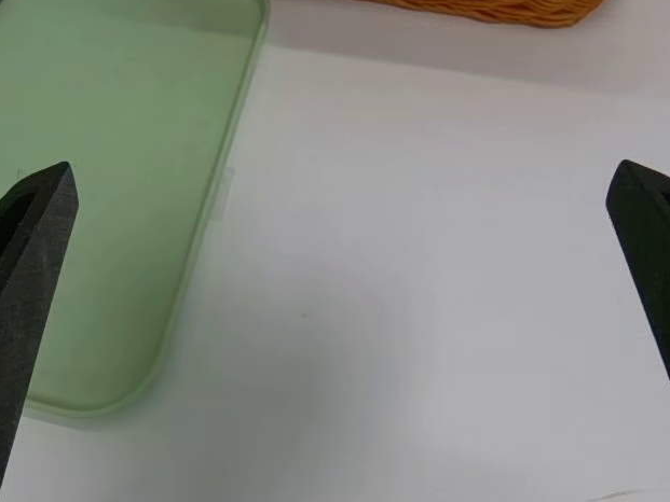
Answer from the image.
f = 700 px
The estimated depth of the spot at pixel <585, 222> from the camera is 13.9 inches.
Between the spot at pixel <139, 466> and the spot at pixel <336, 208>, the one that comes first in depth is the spot at pixel <139, 466>.
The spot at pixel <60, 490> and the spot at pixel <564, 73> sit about 13.0 inches from each other.
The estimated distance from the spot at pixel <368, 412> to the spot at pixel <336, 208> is 4.0 inches.
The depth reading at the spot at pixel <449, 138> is 14.7 inches.
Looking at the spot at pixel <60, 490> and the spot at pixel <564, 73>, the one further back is the spot at pixel <564, 73>.
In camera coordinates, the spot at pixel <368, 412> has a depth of 12.3 inches.
